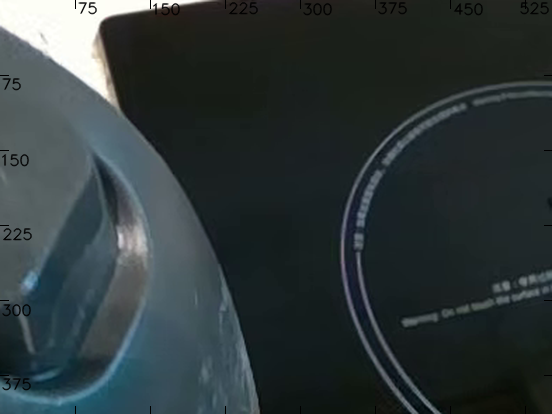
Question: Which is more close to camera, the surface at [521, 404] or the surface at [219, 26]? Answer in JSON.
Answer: {"result": "surface at [521, 404]"}

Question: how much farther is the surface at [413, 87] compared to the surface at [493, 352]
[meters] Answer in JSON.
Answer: {"result_m": 0.078}

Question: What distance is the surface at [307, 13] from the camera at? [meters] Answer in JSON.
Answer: {"result_m": 0.435}

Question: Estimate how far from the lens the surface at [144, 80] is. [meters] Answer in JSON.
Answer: {"result_m": 0.401}

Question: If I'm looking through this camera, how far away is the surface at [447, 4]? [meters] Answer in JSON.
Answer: {"result_m": 0.446}

